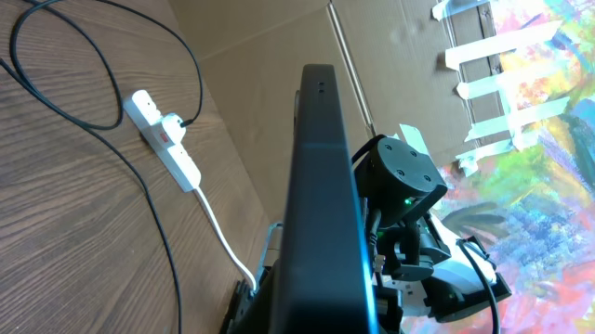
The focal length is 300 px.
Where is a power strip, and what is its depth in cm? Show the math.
Location: (160, 128)
Edges: (136, 92), (200, 179)
Span in the image = sqrt((200 - 136)^2 + (179 - 92)^2) = 108 px
True span: about 19.9 cm
Depth = focal length * true span / span in the image = 300 * 19.9 / 108 = 55.3 cm
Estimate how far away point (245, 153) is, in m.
1.022
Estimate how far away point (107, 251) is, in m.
0.374
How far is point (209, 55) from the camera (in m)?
0.932
